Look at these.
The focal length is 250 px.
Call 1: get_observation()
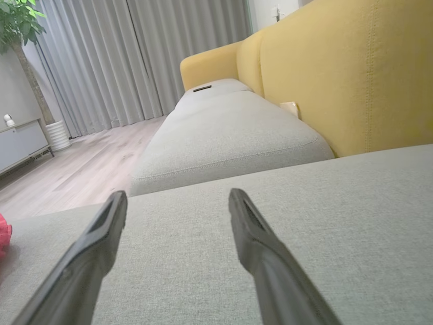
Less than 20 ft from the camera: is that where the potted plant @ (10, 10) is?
yes
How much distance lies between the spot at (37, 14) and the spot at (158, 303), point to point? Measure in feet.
12.5
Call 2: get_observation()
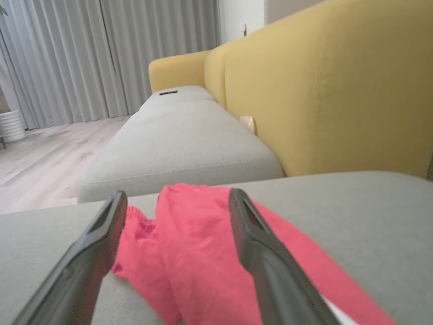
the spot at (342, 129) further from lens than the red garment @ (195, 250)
yes
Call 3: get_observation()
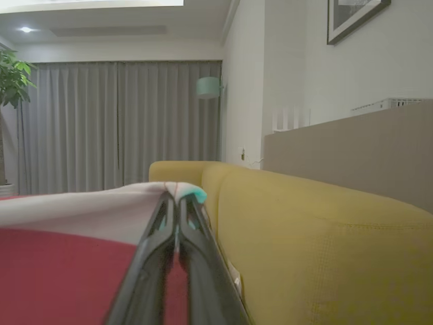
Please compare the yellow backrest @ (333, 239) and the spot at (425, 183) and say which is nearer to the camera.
yellow backrest @ (333, 239)
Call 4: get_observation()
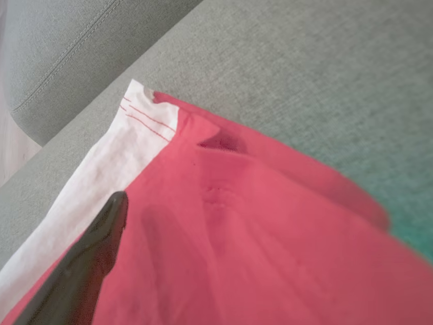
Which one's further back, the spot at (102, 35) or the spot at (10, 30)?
spot at (10, 30)
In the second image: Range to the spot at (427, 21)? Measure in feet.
1.8
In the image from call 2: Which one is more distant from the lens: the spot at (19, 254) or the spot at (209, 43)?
spot at (209, 43)
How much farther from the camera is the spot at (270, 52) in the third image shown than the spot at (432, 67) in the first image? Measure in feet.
4.1
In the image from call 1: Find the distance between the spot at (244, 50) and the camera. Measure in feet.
6.7
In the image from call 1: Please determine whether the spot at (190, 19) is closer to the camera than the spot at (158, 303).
no
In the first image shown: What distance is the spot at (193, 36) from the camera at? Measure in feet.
11.3
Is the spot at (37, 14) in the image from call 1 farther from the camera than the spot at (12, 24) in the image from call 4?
yes
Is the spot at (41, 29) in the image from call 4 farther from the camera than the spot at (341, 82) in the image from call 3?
no
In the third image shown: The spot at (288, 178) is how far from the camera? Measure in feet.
3.1
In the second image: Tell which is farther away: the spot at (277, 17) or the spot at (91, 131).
spot at (91, 131)
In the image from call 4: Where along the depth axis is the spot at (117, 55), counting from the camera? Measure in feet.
1.0
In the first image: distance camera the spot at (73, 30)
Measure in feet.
10.9
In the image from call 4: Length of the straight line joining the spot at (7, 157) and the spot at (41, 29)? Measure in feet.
3.4
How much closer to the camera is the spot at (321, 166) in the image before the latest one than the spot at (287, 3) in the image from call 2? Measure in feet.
1.1
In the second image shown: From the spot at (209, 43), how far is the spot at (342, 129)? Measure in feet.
10.9
